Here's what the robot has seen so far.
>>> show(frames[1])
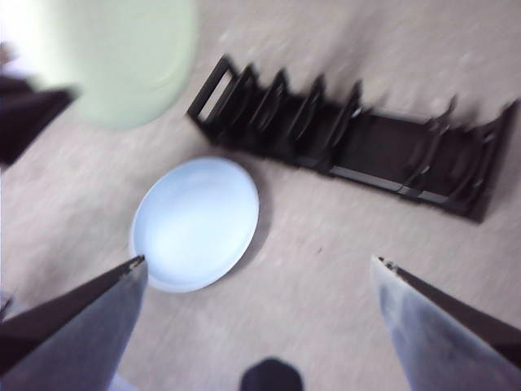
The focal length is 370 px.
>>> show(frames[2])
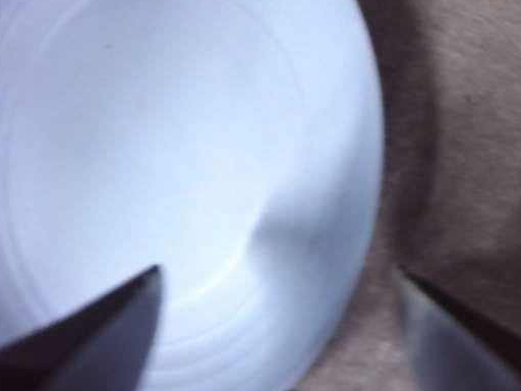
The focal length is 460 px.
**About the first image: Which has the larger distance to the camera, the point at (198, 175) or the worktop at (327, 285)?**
the point at (198, 175)

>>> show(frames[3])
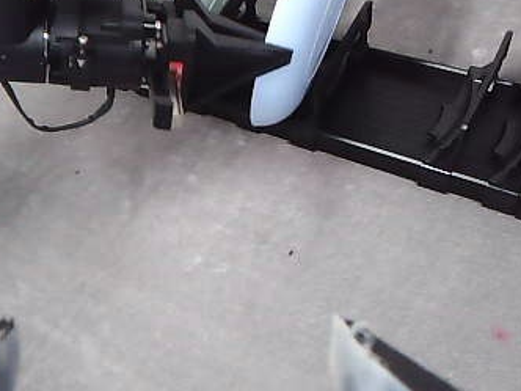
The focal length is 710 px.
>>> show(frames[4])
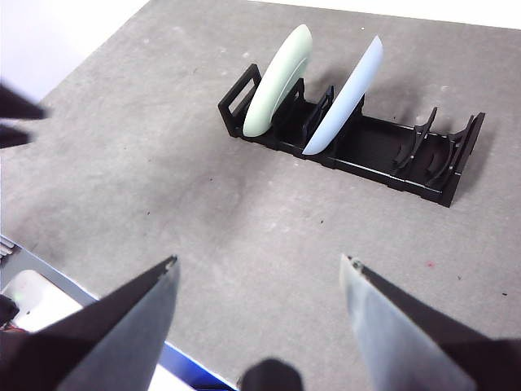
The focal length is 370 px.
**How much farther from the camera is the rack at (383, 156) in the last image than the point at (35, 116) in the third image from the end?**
39.1 cm

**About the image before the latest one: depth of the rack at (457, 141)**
56.9 cm

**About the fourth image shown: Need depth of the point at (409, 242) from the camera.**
51.4 cm

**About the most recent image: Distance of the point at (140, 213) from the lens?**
64.0 cm

